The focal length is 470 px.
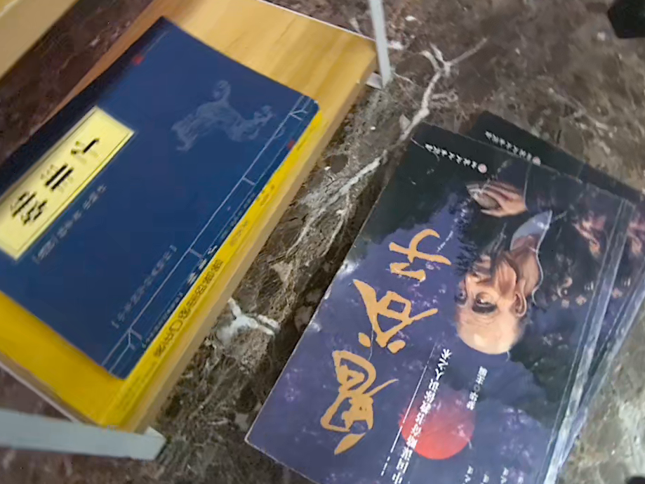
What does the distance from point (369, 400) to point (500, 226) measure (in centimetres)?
12.3

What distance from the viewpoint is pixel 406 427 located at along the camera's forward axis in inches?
9.51

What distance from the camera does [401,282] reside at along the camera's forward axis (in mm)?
273

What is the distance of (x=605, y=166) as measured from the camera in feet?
0.99

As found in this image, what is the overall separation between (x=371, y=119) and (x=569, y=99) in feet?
0.50

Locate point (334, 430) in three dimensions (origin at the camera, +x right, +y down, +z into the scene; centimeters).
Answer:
(0.8, 9.0, 24.5)

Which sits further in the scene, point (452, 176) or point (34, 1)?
point (452, 176)

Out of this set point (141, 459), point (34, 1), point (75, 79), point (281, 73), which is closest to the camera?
point (34, 1)

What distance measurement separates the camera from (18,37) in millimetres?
158

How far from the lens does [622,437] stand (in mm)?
239

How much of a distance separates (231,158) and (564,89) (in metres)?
0.25

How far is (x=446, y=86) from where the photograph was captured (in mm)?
363

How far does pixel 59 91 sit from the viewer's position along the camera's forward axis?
45.8 centimetres

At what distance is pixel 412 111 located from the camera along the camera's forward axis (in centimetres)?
36.1

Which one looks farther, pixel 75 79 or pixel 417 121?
pixel 75 79

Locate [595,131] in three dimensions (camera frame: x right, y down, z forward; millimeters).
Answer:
(201, -76, 315)

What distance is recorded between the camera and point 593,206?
0.27 metres

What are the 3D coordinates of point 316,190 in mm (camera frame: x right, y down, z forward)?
(-1, -35, 355)

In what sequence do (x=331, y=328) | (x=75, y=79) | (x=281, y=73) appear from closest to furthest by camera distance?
(x=331, y=328) → (x=281, y=73) → (x=75, y=79)

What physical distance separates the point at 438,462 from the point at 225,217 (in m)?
0.17

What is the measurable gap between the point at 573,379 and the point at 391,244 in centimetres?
12.4

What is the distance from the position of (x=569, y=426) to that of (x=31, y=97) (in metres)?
0.48

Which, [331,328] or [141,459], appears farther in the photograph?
[141,459]
